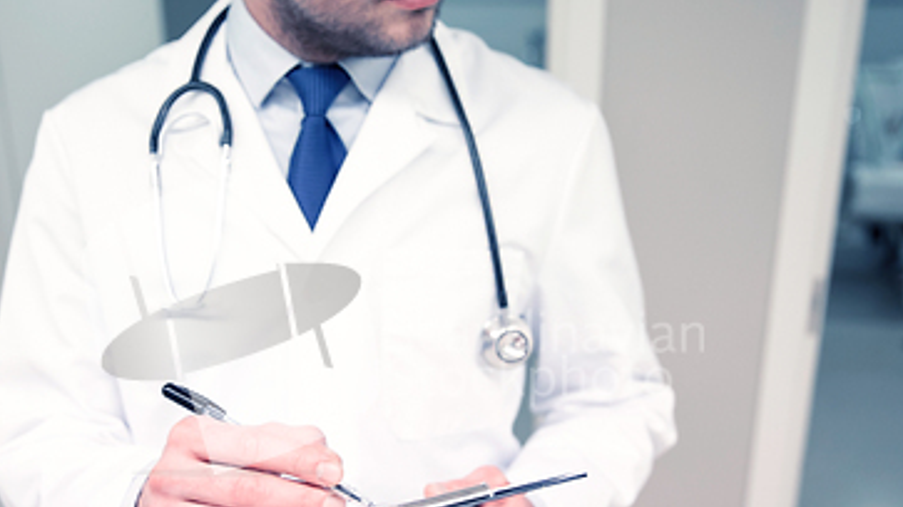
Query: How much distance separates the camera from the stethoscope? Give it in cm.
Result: 73.4
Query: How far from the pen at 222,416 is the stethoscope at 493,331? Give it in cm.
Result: 25.5
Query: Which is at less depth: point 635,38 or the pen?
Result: pen
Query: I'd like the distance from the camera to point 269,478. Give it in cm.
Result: 57.5
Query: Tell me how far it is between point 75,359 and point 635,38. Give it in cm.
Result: 71.2
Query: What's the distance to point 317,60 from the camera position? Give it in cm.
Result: 71.7
